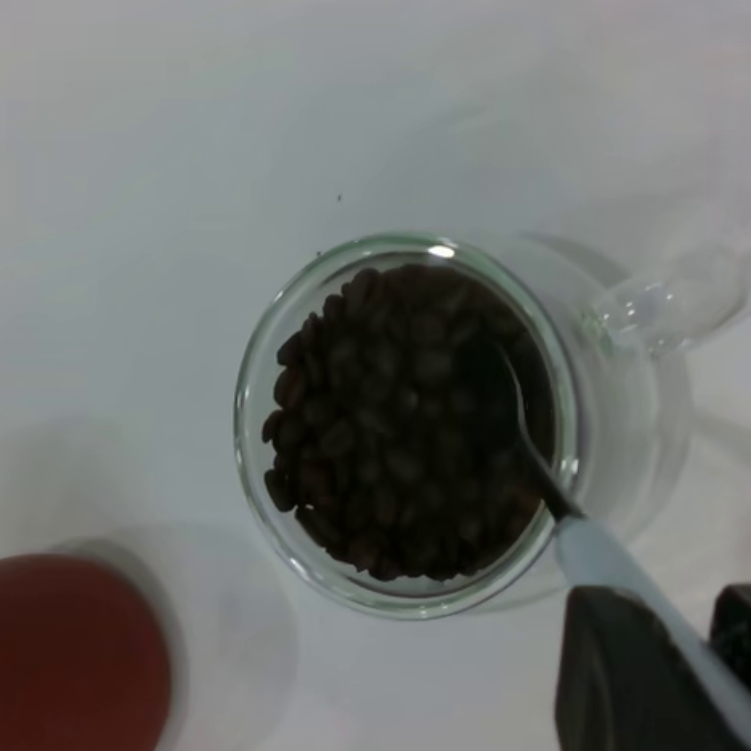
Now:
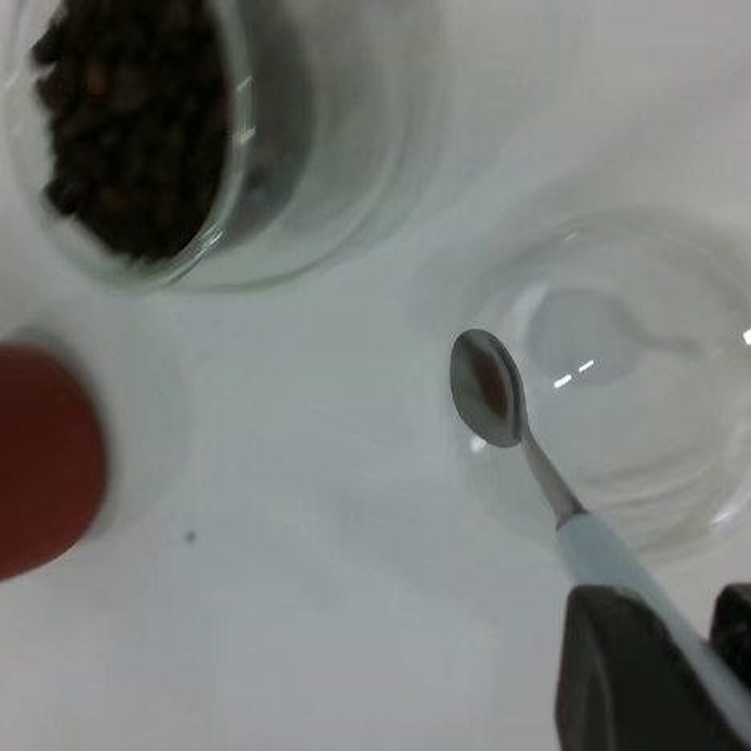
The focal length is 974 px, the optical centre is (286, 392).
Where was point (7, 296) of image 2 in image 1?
[86, 501]
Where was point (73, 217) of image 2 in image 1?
[295, 511]
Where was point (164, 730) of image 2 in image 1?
out of view
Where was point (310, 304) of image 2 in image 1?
[470, 612]
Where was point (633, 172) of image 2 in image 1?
out of view
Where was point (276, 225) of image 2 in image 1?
hidden
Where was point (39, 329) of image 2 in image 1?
[117, 547]
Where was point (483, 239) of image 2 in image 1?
[699, 606]
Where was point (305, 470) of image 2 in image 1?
out of view
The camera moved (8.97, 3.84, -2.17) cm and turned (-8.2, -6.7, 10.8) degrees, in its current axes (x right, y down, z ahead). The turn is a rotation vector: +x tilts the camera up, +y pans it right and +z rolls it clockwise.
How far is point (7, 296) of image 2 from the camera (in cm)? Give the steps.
In image 1: (86, 501)
Lens distortion: small
With the camera's turn undone = (86, 501) rotated by (8.2, 6.7, -10.8) degrees = (213, 385)
Parallax in x = 213 − 7 = 206 px
Pixels from centre = 213 − 286 = -73 px
Depth = (focal length × move right − pixels from centre × move ahead) / parallax = (974 × 8.97 − (-73) × (-2.17)) / 206 = (8736.78 − 158.41) / 206 = 8578.37 / 206 = 41.6 cm
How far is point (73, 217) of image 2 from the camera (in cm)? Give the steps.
In image 1: (295, 511)
Lens distortion: small
With the camera's turn undone = (295, 511) rotated by (8.2, 6.7, -10.8) degrees = (418, 358)
Parallax in x = 418 − 73 = 345 px
Pixels from centre = 418 − 286 = 132 px
Depth = (focal length × move right − pixels from centre × move ahead) / parallax = (974 × 8.97 − 132 × (-2.17)) / 345 = (8736.78 − (-286.44)) / 345 = 9023.22 / 345 = 26.2 cm
